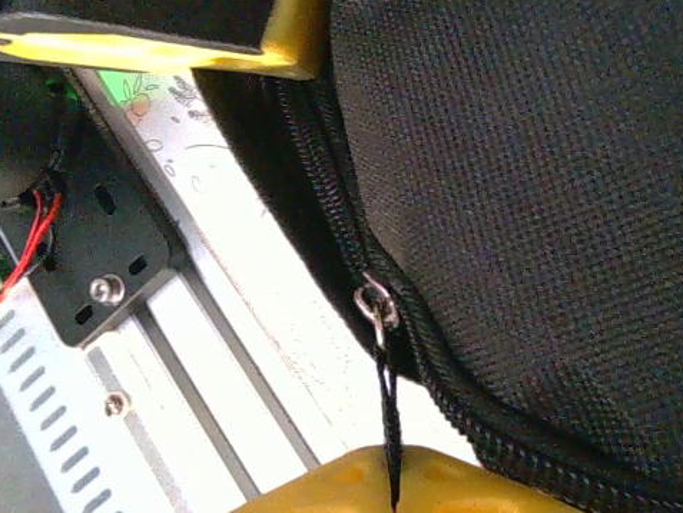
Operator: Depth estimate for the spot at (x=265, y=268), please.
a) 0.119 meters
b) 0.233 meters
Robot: b
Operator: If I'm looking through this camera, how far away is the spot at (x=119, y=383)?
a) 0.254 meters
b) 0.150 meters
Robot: a
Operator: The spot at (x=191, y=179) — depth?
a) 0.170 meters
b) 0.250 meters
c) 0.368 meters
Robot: b
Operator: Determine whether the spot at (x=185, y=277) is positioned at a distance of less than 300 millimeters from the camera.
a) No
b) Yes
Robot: b
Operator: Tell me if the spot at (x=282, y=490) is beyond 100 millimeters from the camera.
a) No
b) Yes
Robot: a
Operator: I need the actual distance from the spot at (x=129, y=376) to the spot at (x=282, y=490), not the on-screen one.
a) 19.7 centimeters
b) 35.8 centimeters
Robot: a
